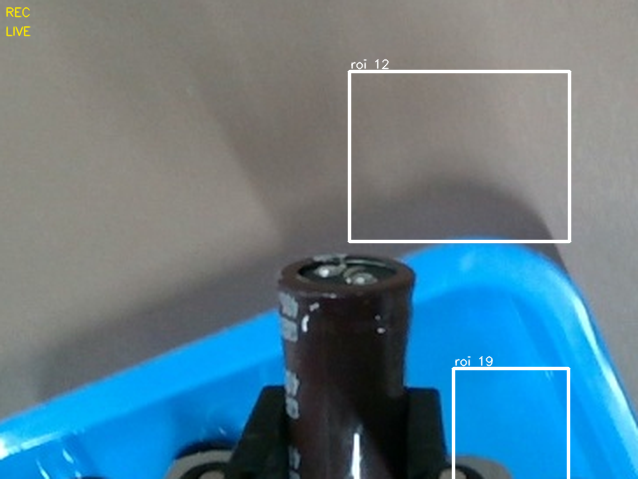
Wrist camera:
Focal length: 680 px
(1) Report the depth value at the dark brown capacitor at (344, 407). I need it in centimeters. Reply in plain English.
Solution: Maybe 13.9 cm.
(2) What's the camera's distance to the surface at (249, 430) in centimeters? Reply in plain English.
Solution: I'd estimate 14.4 cm.
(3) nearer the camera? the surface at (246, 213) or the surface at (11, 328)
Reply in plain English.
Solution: The surface at (246, 213).
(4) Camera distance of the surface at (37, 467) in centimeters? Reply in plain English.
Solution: Roughly 30.0 cm.
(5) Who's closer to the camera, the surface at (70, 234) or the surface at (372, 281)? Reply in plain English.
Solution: The surface at (372, 281), it seems.
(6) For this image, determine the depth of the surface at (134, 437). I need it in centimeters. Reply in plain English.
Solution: 28.9 cm, roughly.
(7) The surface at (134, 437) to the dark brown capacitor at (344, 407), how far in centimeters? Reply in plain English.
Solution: Around 17.6 cm.
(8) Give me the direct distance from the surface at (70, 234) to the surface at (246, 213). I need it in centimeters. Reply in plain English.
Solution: About 7.2 cm, straight-line.
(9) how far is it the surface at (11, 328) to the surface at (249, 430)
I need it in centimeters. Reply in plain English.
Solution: It's about 18.4 cm.
